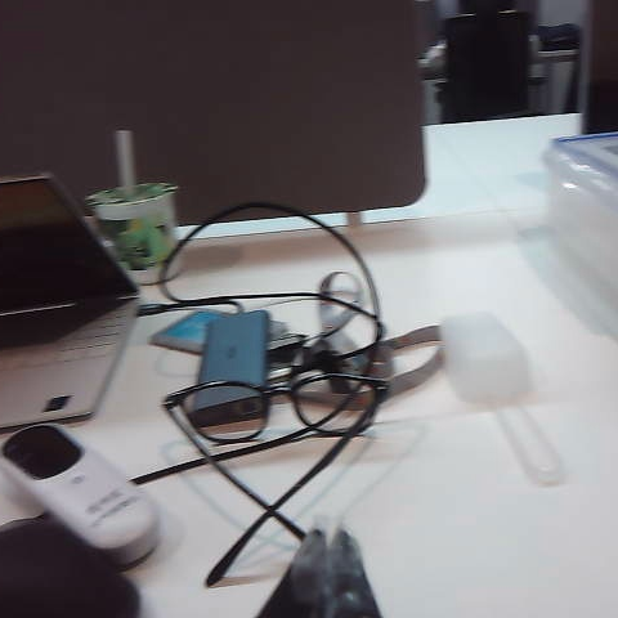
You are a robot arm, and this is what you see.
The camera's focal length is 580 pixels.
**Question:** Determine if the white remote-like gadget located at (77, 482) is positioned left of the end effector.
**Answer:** yes

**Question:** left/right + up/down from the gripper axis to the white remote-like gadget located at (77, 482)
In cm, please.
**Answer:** left by 16.2 cm, down by 17.1 cm

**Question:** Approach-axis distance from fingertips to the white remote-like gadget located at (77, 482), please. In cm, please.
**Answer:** 16.1 cm

